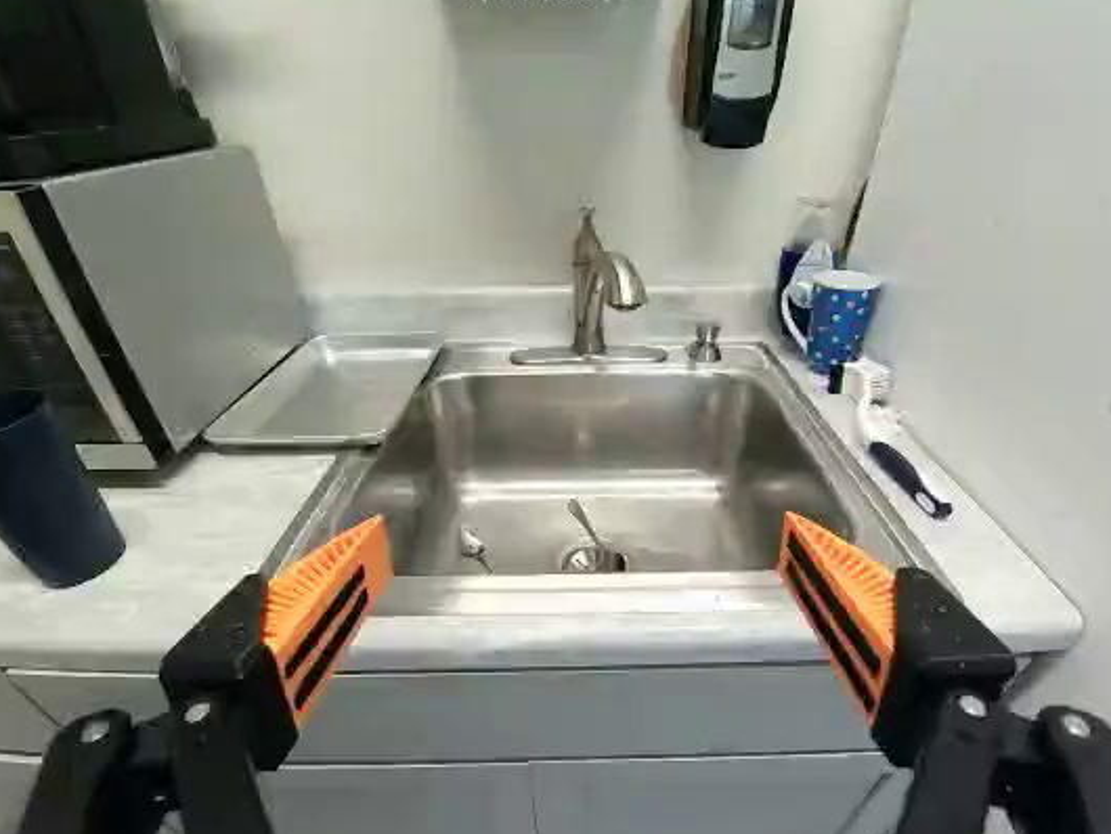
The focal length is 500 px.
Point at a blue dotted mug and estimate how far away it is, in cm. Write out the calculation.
Location: (843, 300)
Opposite edges: (813, 367), (847, 271)
Span in the image = sqrt((847 - 813)**2 + (367 - 271)**2) = 102 px
Real span ~ 13.7 cm
Distance = focal length * real span / span in the image = 500 * 13.7 / 102 = 67.2 cm
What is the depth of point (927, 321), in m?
0.575
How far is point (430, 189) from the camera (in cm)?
75.2
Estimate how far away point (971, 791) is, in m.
0.087
